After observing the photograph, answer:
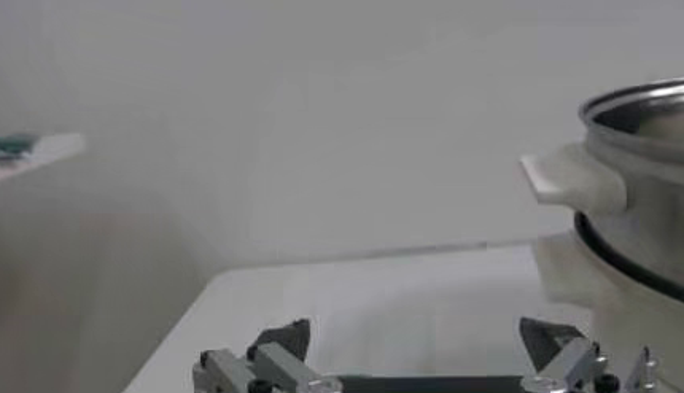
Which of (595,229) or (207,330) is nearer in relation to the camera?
(595,229)

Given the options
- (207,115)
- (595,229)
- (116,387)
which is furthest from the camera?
(116,387)

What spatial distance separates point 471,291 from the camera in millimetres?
565

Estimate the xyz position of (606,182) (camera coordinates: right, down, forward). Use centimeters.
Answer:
(13.6, -0.7, 25.6)

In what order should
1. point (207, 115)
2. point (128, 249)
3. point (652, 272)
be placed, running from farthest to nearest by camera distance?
1. point (128, 249)
2. point (207, 115)
3. point (652, 272)

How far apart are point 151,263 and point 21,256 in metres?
0.186

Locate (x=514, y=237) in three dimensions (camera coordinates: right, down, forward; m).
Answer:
(0.226, 0.054, 0.664)

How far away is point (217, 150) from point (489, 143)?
1.117ft

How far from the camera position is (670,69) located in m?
0.573

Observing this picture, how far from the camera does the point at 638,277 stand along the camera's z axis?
9.72 inches

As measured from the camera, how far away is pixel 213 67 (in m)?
0.644

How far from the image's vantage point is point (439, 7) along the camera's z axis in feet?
1.924

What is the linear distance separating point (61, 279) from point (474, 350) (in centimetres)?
59.8

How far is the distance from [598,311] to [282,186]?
0.463m

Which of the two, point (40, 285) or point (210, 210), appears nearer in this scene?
point (210, 210)

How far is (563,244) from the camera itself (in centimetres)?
32.7

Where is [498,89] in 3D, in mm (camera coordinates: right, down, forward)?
(186, -126, 607)

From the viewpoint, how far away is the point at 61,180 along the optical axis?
2.357 feet

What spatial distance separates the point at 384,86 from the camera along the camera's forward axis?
624 mm

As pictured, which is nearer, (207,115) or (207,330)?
(207,330)

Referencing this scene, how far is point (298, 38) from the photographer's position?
2.035 feet

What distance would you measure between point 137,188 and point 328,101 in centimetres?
28.0

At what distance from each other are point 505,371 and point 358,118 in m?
0.343
